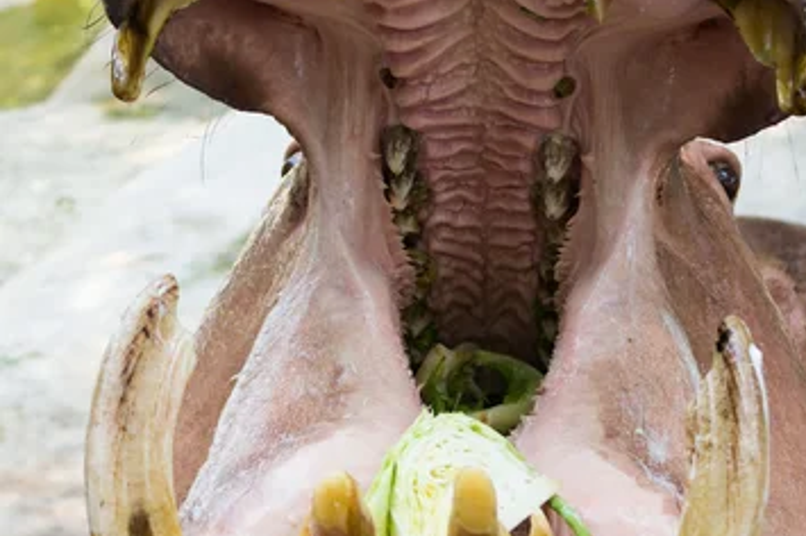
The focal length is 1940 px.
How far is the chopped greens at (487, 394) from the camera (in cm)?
191.2
